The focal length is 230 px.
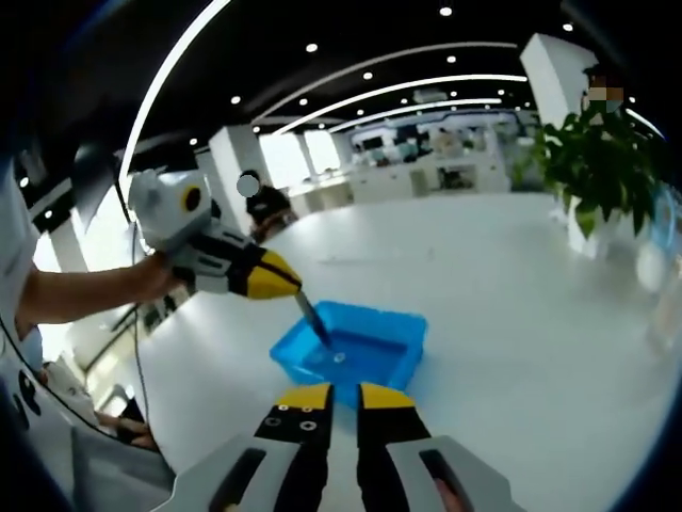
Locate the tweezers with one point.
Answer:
(312,317)

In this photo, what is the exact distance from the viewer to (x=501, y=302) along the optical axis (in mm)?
293

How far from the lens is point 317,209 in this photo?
3090 millimetres

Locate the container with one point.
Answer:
(369, 340)

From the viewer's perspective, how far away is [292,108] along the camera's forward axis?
3.437m

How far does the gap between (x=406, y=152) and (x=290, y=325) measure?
495.1 cm

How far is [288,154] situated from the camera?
4.467 meters

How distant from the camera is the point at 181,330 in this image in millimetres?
492

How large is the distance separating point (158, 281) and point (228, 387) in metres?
0.206

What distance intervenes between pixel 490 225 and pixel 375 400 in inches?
24.63

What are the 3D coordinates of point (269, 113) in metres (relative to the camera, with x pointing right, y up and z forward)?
(-1.382, 2.953, 3.257)

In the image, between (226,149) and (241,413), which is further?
(226,149)

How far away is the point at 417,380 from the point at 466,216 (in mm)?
589

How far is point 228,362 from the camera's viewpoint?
346mm

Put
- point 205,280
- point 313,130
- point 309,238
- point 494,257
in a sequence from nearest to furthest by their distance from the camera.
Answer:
1. point 205,280
2. point 494,257
3. point 309,238
4. point 313,130

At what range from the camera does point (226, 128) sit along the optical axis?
9.129ft

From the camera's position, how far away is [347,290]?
450 mm

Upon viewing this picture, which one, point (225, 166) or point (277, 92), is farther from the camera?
point (225, 166)

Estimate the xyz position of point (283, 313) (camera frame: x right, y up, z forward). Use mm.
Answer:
(-121, -81, 443)
